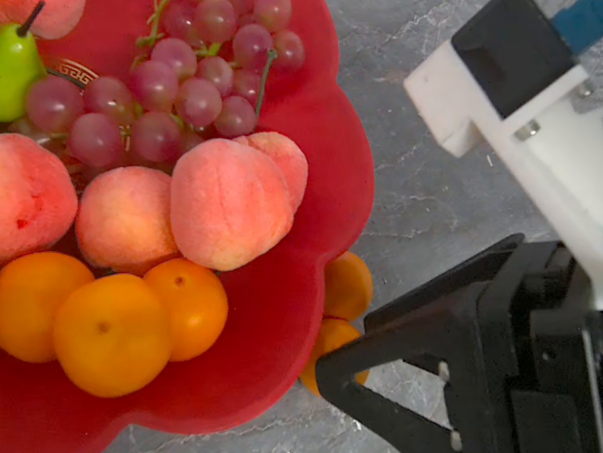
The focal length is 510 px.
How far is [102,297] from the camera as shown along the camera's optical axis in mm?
142

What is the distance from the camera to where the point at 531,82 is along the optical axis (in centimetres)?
15.0

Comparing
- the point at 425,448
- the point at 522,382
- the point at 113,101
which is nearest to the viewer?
the point at 522,382

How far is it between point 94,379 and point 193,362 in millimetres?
45

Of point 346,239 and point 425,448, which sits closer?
point 425,448

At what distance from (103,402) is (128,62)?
0.489ft

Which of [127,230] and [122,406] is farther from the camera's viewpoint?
[127,230]

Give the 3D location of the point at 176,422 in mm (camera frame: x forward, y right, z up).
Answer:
(153, -37, -54)

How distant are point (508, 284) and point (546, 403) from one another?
0.034 m

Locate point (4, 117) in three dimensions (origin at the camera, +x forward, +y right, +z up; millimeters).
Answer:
(183, -106, 37)

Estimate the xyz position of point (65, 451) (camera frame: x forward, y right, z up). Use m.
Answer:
(0.138, -0.063, -0.056)

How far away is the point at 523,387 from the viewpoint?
14.2 centimetres

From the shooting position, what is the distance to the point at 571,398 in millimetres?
128

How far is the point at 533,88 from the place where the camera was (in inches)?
5.89

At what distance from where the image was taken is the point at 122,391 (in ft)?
0.472

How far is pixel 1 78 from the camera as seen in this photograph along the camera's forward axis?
6.99 inches

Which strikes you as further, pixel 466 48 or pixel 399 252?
pixel 399 252

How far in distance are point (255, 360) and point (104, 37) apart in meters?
0.156

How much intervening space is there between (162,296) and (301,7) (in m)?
0.154

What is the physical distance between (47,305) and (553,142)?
0.162 m

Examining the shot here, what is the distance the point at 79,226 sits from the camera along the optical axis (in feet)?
0.592

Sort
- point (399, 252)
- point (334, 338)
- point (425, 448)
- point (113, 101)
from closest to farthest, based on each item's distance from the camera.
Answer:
1. point (425, 448)
2. point (113, 101)
3. point (334, 338)
4. point (399, 252)

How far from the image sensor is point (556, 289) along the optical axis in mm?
153
